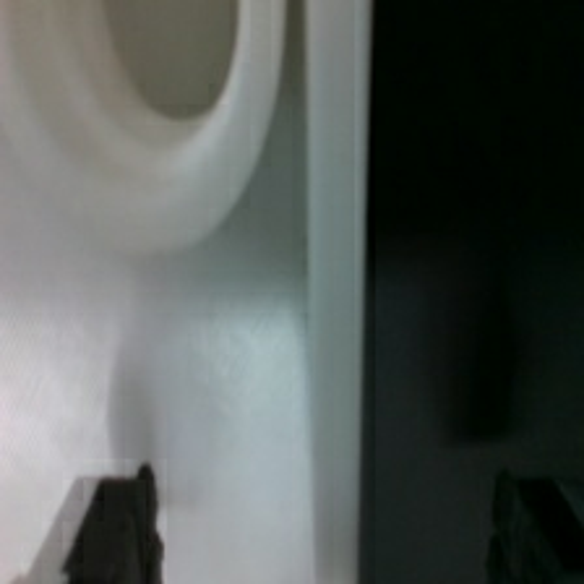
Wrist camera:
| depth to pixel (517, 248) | 0.09m |
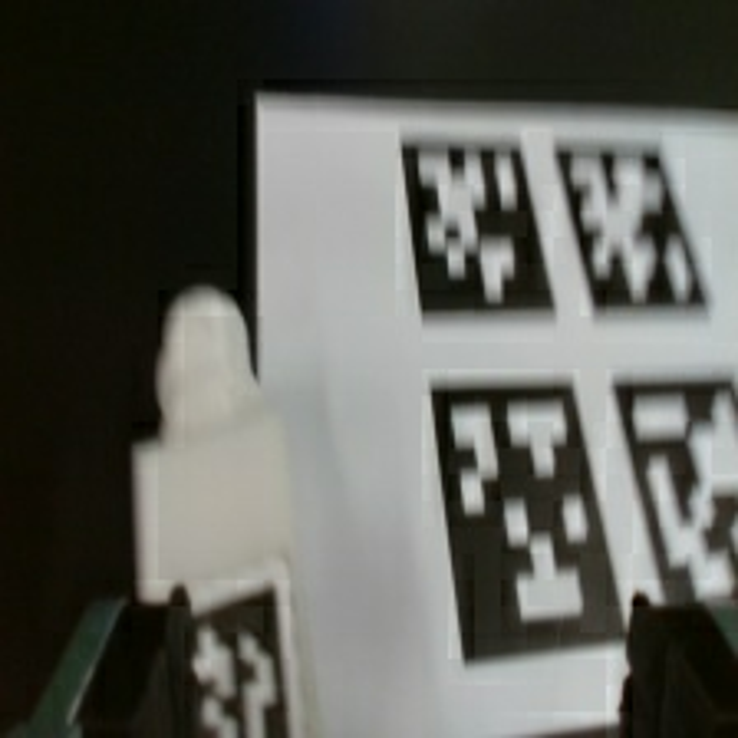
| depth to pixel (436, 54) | 0.22m |
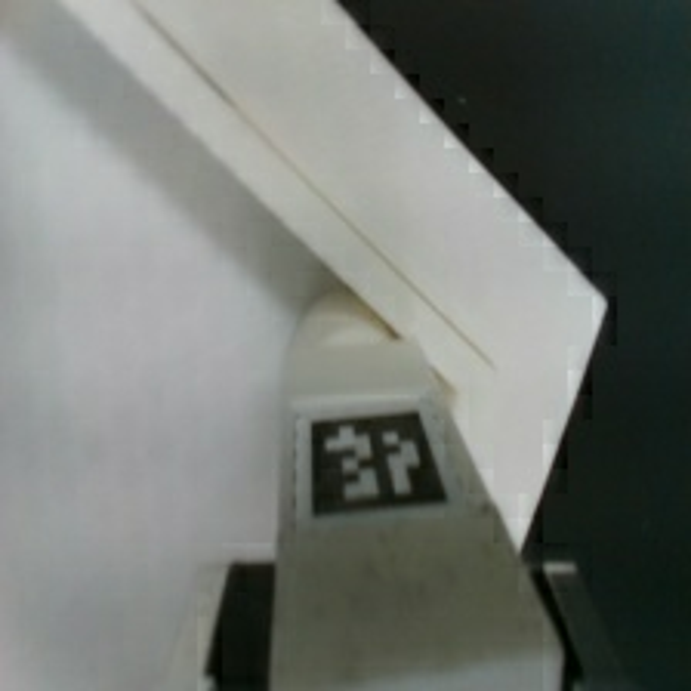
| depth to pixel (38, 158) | 0.12m |
